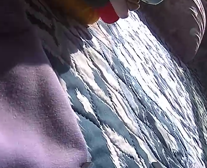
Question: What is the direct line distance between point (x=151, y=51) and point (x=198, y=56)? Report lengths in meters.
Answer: Roughly 1.166 meters.

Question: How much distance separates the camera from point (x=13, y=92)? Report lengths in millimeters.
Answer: Close to 135 millimeters.

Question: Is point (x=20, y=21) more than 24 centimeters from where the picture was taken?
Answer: No.

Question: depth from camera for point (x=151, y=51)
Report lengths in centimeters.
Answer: About 64.1 centimeters.

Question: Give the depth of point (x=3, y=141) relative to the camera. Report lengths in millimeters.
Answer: Estimated at 116 millimeters.

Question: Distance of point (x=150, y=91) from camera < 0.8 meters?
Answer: Yes.

